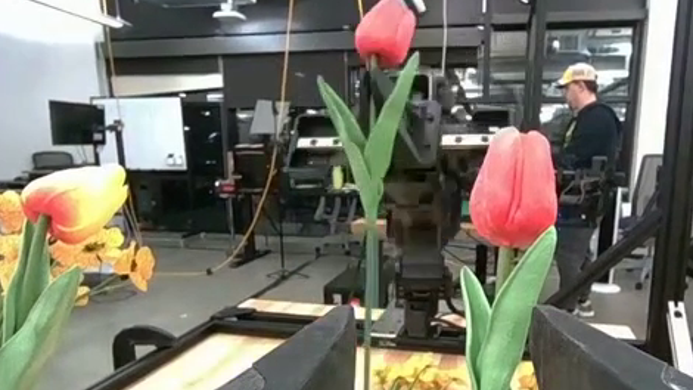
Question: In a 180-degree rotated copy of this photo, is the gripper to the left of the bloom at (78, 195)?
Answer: Yes.

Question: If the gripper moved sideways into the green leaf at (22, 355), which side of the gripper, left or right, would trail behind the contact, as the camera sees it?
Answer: Right.

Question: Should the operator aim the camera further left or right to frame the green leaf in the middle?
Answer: Left.

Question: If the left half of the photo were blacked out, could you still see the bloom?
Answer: No.

